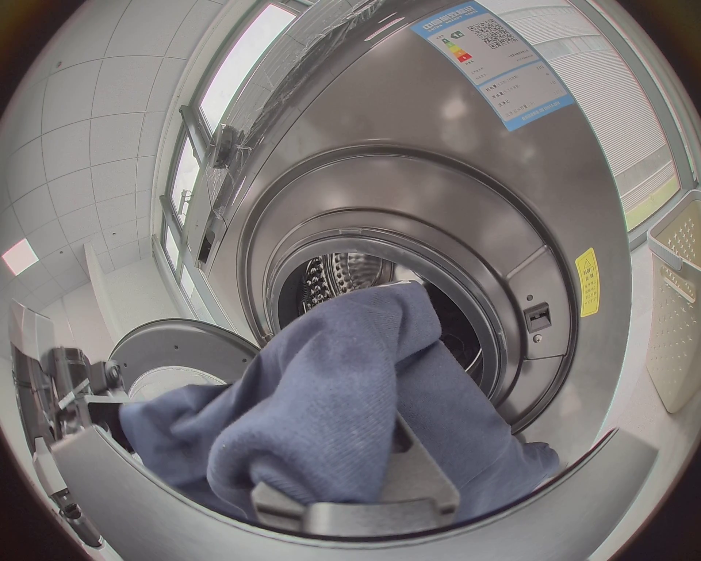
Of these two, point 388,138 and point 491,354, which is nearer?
point 388,138

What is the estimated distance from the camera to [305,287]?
303 millimetres

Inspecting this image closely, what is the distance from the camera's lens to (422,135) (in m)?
0.106

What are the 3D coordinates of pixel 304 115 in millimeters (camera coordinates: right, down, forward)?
(-41, -144, 131)

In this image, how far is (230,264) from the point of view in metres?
0.282

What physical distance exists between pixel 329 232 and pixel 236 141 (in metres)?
0.163

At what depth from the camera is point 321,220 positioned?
17.8cm

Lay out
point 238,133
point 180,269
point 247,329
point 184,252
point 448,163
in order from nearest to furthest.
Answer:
point 448,163 < point 238,133 < point 247,329 < point 184,252 < point 180,269

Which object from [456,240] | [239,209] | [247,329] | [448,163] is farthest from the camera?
[247,329]

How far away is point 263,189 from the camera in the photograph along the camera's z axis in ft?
0.610

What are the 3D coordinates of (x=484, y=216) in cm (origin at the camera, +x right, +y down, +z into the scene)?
(9.2, -4.5, 11.2)

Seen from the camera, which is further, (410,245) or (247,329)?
(247,329)

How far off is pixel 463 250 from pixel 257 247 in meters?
0.236

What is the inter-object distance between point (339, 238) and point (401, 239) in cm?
5.6

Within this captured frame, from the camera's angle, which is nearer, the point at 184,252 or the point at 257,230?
the point at 257,230

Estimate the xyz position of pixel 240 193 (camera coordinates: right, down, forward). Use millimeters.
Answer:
(-137, -107, 201)

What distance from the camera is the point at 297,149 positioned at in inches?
5.88

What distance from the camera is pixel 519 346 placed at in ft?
0.421

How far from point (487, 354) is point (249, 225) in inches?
11.85

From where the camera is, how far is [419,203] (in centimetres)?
13.2

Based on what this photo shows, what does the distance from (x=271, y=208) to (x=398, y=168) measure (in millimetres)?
143

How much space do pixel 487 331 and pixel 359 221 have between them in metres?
0.146

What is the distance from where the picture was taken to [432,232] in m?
0.137
